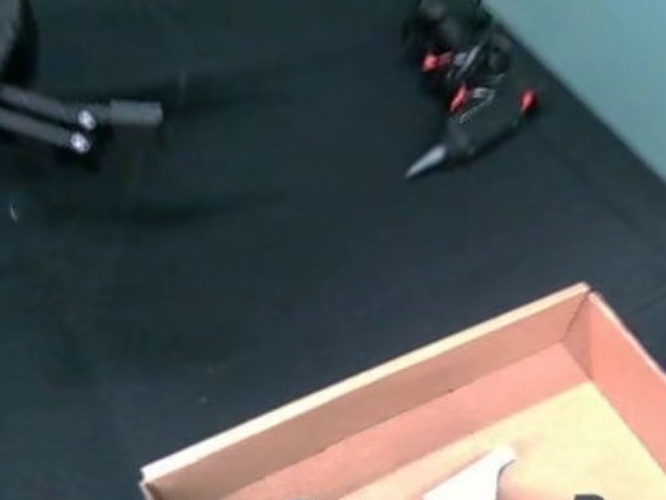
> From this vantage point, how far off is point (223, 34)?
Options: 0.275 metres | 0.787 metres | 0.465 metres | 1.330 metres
0.465 metres
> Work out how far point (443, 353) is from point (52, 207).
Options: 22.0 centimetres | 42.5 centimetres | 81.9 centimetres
22.0 centimetres
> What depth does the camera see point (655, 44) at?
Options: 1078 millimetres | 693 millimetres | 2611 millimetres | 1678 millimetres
693 millimetres
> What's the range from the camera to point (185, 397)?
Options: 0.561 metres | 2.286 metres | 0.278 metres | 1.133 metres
0.278 metres
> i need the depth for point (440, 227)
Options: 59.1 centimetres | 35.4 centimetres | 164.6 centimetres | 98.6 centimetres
35.4 centimetres
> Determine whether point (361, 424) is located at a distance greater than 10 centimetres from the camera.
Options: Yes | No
Yes
